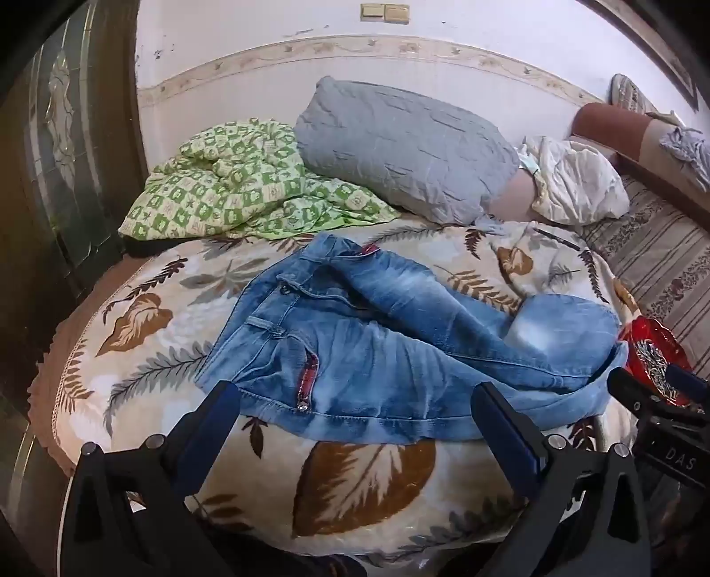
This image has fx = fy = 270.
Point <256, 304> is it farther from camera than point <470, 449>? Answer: Yes
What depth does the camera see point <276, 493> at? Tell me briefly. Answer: Point <276, 493> has a depth from the camera of 0.198 metres.
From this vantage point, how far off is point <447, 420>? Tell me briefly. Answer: The distance from the camera to point <447, 420> is 0.226 metres.
